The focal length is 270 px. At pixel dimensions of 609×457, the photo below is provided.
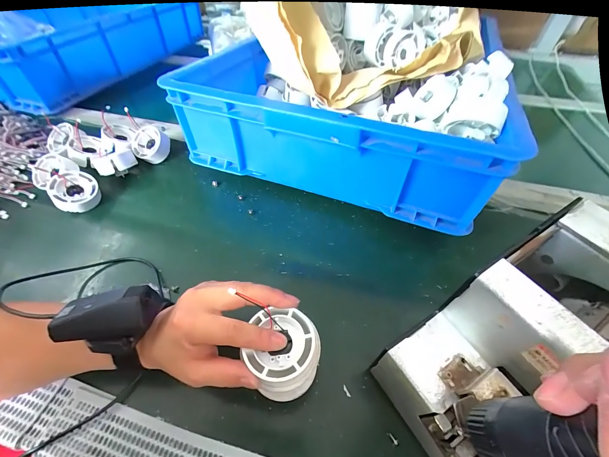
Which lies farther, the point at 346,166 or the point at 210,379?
the point at 346,166

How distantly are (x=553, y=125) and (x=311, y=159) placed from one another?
1064 millimetres

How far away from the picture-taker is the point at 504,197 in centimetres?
38.9

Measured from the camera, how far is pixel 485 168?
25.4 cm

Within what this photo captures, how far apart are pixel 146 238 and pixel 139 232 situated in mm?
17

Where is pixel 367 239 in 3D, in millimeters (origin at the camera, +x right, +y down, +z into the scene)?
(84, 14, 363)

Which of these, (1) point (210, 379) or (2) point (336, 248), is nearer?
(1) point (210, 379)

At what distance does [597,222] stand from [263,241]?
311 millimetres

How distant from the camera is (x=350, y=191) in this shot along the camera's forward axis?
34.8 cm

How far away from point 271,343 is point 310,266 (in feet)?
0.48

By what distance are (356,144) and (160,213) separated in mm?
292

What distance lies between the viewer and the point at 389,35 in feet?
1.24

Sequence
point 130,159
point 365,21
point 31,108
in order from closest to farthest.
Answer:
point 130,159, point 365,21, point 31,108

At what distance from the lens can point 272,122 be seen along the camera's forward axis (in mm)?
296

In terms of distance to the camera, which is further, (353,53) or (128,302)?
(353,53)

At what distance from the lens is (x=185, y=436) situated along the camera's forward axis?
0.23 metres

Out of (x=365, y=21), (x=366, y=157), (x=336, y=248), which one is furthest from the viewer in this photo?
(x=365, y=21)

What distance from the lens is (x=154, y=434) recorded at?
234 mm

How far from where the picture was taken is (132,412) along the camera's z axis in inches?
9.55

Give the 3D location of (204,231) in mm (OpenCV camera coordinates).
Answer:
(-137, 4, 372)

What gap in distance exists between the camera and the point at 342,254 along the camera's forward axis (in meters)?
0.35

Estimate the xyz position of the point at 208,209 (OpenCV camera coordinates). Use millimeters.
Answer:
(-139, -28, 393)

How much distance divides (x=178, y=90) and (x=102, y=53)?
0.46m
